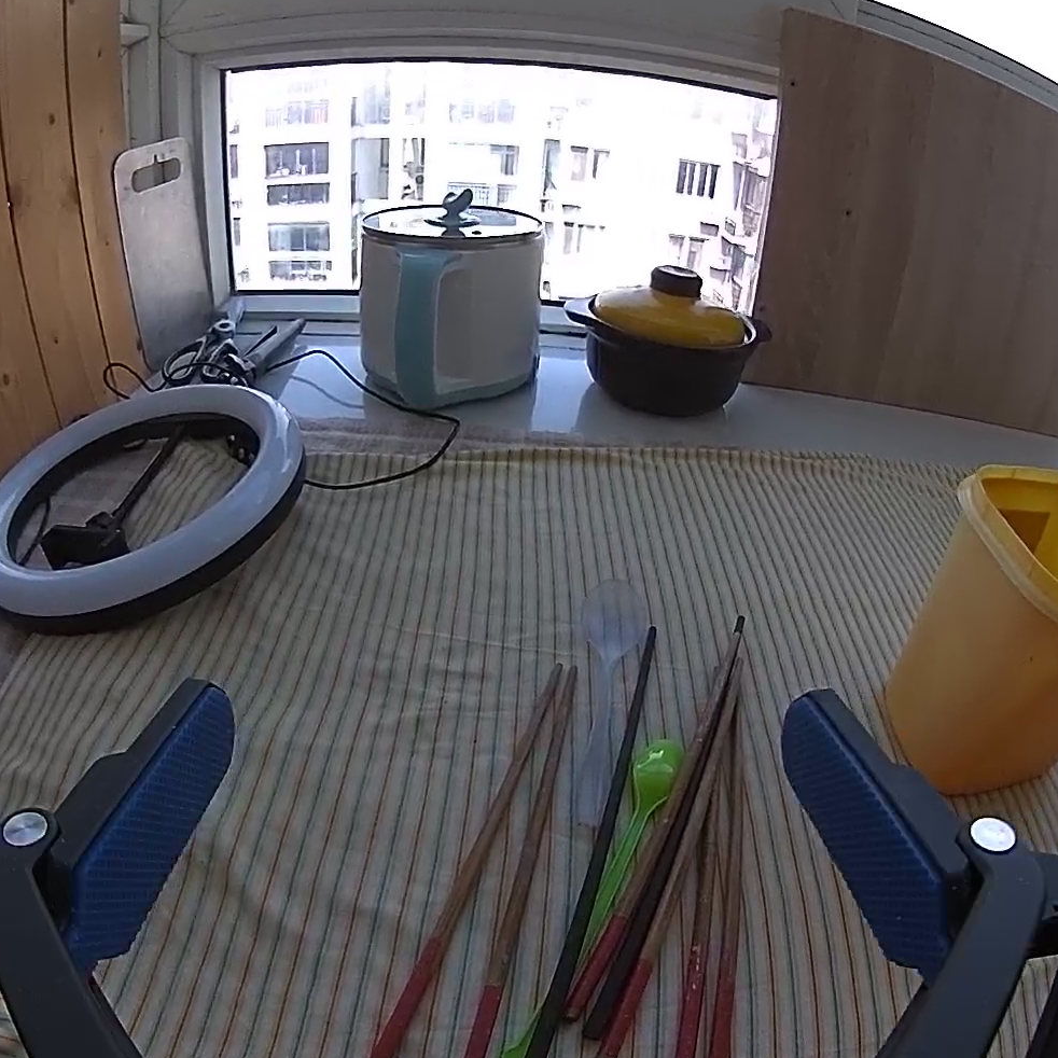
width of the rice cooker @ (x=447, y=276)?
roughly 160 millimetres
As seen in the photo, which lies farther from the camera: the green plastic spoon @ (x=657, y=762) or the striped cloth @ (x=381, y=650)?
the striped cloth
